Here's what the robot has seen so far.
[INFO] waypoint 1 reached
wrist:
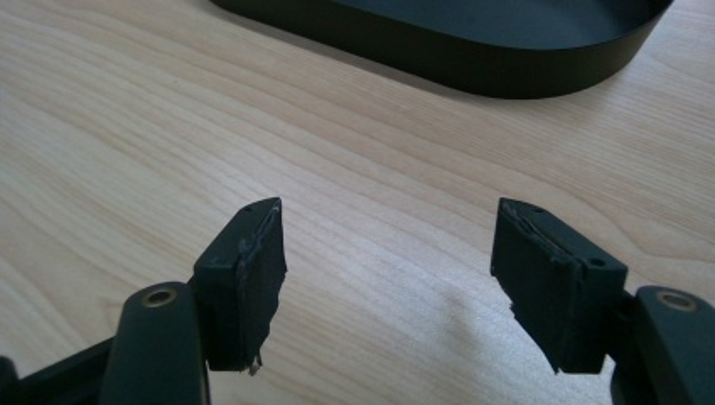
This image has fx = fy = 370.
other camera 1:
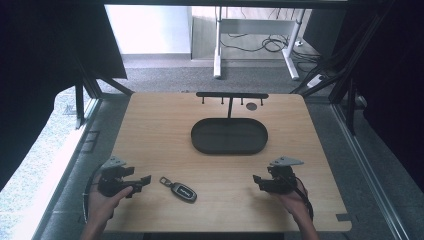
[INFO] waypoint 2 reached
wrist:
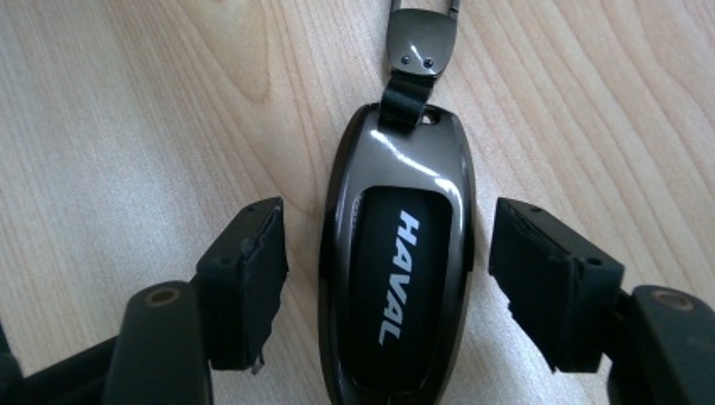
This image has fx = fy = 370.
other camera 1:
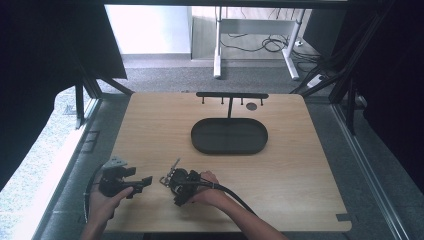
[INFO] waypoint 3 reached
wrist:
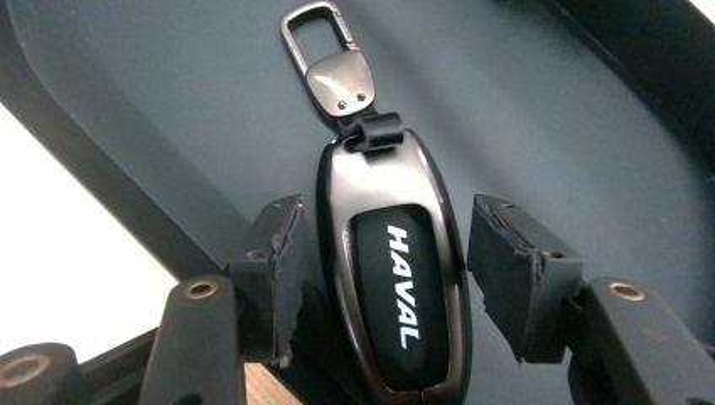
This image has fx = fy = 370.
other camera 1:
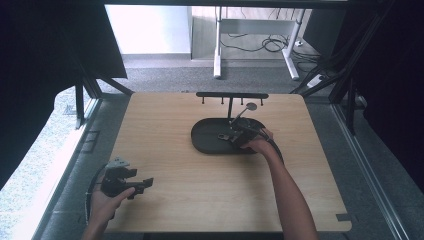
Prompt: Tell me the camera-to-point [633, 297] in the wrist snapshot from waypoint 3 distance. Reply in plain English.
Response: I'd estimate 6.1 centimeters.

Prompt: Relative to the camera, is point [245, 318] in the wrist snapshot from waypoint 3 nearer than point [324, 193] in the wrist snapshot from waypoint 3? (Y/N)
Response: Y

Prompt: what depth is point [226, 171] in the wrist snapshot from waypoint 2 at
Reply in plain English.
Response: The camera is 11.4 centimeters from point [226, 171] in the wrist snapshot from waypoint 2.

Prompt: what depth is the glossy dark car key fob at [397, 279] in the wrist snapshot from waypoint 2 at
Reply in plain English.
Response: I'd say 8.5 centimeters.

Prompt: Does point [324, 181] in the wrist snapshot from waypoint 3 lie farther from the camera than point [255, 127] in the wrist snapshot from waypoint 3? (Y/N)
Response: N

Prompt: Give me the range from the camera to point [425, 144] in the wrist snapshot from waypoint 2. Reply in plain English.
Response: I'd say 8.5 centimeters.

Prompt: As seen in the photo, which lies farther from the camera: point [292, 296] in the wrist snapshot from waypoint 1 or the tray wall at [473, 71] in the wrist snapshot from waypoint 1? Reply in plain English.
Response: The tray wall at [473, 71] in the wrist snapshot from waypoint 1 is further.

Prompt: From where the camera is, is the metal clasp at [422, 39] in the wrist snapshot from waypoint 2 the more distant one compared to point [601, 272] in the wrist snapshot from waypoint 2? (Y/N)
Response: Y

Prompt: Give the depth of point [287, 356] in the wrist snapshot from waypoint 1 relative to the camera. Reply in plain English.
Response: 13.2 centimeters.

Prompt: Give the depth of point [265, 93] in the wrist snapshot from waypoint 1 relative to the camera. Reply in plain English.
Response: I'd estimate 19.4 centimeters.

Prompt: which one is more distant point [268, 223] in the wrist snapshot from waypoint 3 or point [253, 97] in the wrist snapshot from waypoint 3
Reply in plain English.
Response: Point [253, 97] in the wrist snapshot from waypoint 3 sits farther back.

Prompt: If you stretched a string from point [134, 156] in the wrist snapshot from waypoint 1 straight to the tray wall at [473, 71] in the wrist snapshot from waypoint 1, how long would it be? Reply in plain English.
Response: 17.0 centimeters or so.

